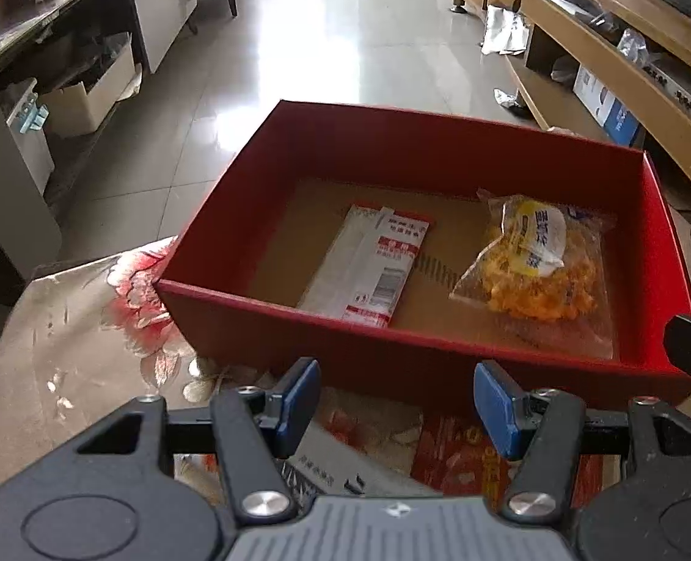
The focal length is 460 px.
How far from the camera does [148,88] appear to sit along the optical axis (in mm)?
1083

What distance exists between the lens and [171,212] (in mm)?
759

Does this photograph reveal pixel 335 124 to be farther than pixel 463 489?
Yes

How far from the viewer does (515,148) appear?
29.2 cm

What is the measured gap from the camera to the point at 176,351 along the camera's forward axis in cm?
26.8

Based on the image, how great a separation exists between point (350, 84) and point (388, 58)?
19.9 cm

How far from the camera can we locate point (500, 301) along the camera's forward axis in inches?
10.13

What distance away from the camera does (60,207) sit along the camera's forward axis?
1.938 feet

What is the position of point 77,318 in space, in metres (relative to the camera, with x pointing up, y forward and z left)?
(-0.028, 0.285, 0.193)

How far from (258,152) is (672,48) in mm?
443

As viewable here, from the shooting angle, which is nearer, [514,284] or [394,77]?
[514,284]

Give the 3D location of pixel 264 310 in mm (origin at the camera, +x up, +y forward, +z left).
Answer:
(-13, 203, 37)

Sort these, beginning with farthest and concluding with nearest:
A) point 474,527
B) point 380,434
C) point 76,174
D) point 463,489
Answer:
point 76,174 > point 380,434 > point 463,489 > point 474,527

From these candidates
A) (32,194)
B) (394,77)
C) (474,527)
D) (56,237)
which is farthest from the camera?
(394,77)

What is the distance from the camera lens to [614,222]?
280 millimetres

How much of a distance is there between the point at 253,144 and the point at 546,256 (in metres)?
0.201

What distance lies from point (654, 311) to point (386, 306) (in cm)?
16.4

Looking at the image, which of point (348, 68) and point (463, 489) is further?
point (348, 68)

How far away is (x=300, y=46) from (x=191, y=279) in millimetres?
1178

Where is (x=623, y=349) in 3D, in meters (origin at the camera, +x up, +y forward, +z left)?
(-0.045, 0.243, -0.171)

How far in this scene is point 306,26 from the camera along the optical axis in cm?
132.4

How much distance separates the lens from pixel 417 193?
0.340 m

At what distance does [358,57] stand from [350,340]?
1.138 m
